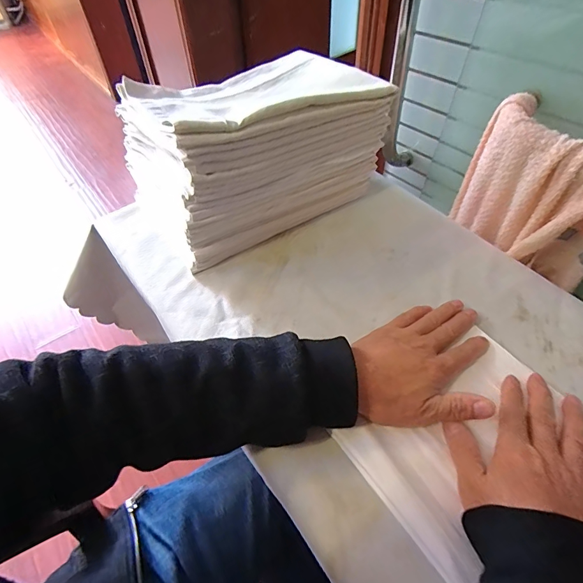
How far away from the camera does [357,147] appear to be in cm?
49.5

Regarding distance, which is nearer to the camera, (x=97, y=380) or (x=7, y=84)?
(x=97, y=380)

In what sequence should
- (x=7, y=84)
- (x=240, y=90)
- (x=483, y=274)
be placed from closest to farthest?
(x=483, y=274)
(x=240, y=90)
(x=7, y=84)

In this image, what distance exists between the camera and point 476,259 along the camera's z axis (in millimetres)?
482

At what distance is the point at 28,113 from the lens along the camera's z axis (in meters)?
2.242

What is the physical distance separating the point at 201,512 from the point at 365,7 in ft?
2.758

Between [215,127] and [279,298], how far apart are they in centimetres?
18.9

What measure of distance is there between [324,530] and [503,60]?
1.971ft

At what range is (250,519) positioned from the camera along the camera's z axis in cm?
51.5

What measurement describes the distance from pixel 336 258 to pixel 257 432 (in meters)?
0.246

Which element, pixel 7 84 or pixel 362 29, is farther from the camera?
pixel 7 84

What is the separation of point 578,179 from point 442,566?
0.385 metres

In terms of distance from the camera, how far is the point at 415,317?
412mm

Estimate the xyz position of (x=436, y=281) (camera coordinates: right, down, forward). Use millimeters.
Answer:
(169, -12, 461)

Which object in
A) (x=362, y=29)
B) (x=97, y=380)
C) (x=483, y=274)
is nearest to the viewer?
(x=97, y=380)

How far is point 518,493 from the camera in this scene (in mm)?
285

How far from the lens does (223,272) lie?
0.484 metres

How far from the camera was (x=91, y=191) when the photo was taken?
1.880 m

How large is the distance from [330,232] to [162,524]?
0.418 meters

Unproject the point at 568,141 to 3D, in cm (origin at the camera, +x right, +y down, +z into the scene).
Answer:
(28.8, -15.6, 41.2)

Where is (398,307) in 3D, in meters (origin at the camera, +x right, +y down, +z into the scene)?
(0.119, 0.017, 0.439)

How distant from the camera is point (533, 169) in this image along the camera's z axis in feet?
1.455

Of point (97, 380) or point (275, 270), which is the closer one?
point (97, 380)
